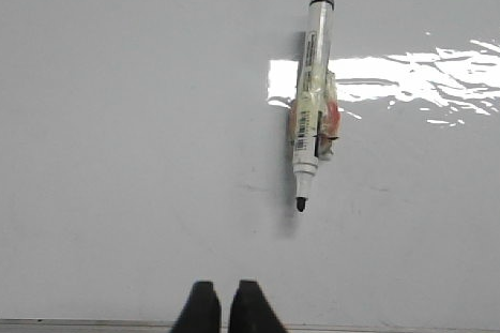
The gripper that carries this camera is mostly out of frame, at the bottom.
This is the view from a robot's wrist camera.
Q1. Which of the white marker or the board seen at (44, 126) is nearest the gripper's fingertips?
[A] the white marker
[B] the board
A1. [A]

